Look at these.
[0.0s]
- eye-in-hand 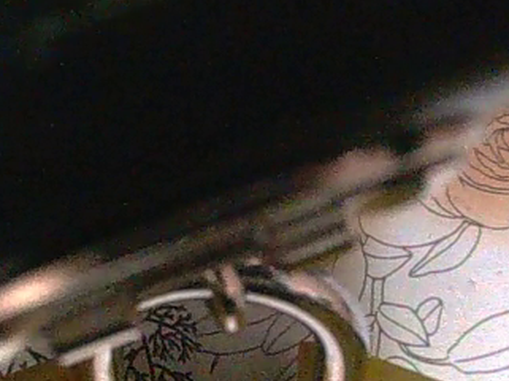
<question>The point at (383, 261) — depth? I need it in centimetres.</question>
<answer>Maybe 10.3 cm.</answer>
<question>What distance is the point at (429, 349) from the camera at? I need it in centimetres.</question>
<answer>Close to 10.2 cm.</answer>
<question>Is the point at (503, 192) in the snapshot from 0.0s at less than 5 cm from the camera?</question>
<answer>no</answer>
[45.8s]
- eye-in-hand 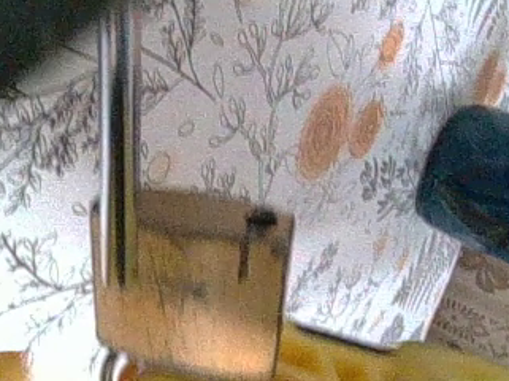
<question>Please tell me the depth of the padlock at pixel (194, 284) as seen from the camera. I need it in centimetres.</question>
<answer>It's 9.0 cm away.</answer>
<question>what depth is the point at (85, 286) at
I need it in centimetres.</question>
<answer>Maybe 16.4 cm.</answer>
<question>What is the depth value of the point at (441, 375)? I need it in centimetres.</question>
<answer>Around 8.2 cm.</answer>
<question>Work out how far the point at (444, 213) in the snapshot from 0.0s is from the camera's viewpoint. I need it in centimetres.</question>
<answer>Somewhere near 10.4 cm.</answer>
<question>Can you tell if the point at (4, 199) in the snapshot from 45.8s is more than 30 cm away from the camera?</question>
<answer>no</answer>
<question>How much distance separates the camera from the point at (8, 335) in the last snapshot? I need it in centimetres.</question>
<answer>Roughly 14.7 cm from the viewpoint.</answer>
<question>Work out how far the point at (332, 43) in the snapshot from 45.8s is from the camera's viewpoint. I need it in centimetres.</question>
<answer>About 22.7 cm from the camera.</answer>
